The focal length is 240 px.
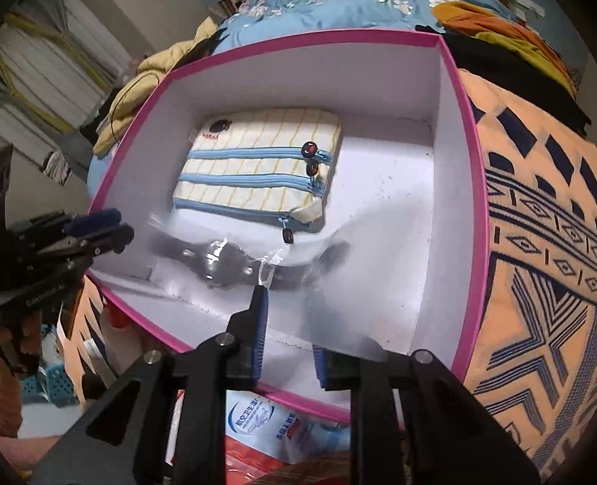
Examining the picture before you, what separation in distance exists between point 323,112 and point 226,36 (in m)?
0.667

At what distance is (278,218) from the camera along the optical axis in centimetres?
20.6

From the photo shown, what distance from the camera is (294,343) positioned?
17.9cm

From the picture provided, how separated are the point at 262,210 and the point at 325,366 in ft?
0.510

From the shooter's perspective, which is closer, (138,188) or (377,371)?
(377,371)

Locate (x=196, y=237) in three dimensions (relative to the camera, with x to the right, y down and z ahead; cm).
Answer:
(-10.6, -0.5, 23.2)

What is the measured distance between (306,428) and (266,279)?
0.129m

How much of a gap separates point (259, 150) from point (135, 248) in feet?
0.578

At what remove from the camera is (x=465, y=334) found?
0.069 meters

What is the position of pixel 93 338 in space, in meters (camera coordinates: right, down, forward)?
(-0.331, 0.164, 0.256)

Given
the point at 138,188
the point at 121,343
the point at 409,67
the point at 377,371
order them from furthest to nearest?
1. the point at 138,188
2. the point at 121,343
3. the point at 409,67
4. the point at 377,371

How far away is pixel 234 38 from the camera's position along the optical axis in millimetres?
515

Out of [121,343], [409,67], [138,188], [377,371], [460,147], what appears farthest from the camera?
[138,188]

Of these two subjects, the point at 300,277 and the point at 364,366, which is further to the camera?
the point at 300,277

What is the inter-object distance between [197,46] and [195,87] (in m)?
0.584

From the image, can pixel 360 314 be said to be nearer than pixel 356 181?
Yes

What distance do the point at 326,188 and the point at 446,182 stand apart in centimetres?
10.5

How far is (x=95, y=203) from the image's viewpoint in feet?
0.547

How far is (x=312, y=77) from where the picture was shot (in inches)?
7.37

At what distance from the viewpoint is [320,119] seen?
0.219 metres

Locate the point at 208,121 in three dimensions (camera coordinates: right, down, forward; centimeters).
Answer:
(-12.0, -16.2, 27.2)

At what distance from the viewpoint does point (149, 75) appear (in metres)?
0.537

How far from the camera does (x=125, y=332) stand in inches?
6.51
